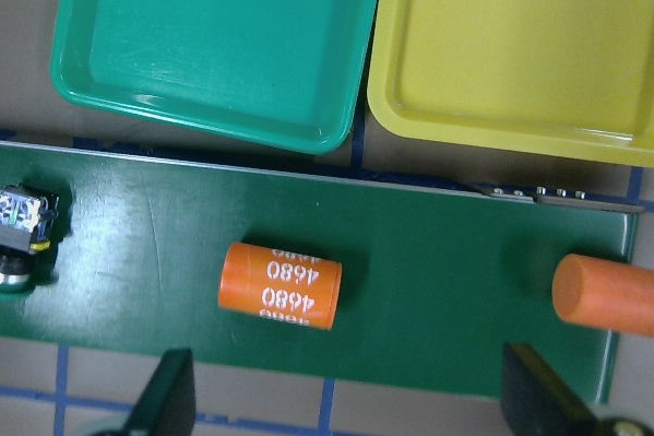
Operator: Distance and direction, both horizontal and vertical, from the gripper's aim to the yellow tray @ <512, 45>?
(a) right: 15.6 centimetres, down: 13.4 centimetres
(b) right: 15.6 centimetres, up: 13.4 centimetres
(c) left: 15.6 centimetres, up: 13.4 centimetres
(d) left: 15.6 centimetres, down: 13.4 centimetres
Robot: b
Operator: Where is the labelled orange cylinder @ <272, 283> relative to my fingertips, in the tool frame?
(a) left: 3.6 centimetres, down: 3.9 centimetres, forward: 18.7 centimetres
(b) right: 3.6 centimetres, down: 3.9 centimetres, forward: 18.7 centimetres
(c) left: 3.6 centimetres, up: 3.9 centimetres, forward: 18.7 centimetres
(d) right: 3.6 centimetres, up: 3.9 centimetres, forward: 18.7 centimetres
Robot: a
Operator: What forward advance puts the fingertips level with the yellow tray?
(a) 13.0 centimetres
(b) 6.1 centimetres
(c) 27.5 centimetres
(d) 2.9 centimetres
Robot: c
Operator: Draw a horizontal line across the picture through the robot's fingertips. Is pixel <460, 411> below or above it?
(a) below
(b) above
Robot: a
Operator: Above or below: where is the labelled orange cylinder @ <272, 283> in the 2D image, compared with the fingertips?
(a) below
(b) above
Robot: b
